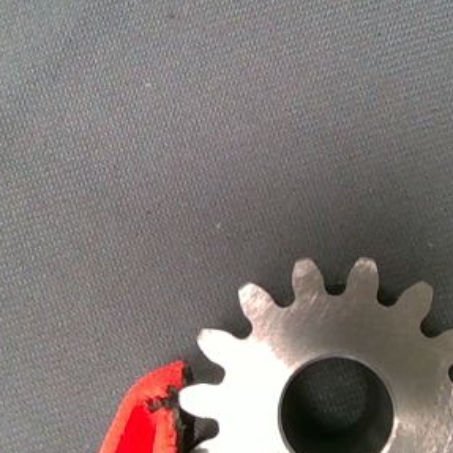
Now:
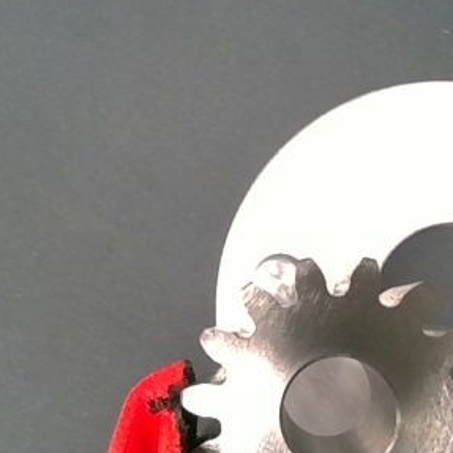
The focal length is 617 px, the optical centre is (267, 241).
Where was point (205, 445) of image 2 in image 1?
on the gripper
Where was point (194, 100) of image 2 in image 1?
out of view
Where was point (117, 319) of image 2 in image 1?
out of view
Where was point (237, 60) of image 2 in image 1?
out of view
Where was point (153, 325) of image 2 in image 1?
out of view
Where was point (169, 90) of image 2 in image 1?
out of view
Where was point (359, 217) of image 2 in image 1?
out of view
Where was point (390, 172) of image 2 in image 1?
out of view
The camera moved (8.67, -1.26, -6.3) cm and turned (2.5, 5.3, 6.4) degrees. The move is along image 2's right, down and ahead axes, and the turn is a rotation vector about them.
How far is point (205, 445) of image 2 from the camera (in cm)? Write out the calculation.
Same point in image 1: it moves with the camera, so can't triangulate
Depth ≈ 7.8 cm
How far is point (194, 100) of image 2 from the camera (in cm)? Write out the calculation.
Same point in image 1: out of view, so can't triangulate
Depth ≈ 18.0 cm
